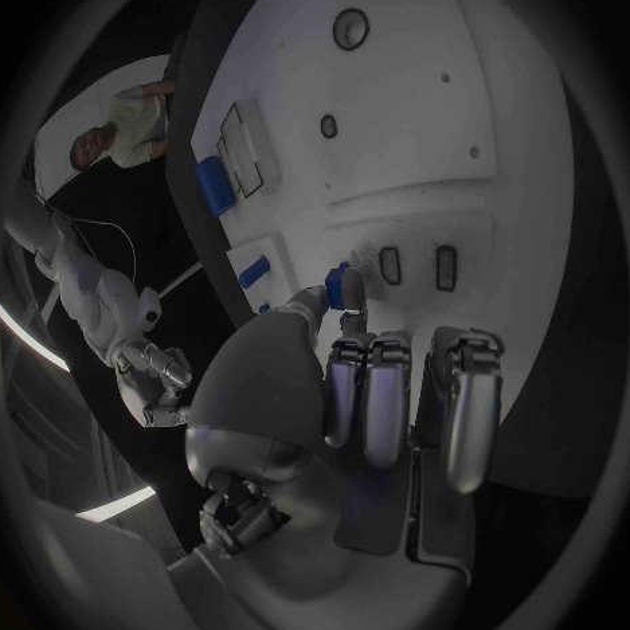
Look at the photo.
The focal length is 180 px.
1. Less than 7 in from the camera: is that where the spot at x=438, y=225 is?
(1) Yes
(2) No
1
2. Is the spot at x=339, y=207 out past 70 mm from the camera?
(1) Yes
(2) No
1
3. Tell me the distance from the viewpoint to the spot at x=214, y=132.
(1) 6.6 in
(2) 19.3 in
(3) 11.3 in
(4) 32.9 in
1
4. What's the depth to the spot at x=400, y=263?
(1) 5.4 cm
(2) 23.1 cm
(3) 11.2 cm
3
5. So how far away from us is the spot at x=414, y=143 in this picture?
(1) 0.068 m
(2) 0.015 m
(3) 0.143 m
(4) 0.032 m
1
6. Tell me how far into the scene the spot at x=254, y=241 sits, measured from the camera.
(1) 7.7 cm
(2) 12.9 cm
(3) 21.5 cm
3
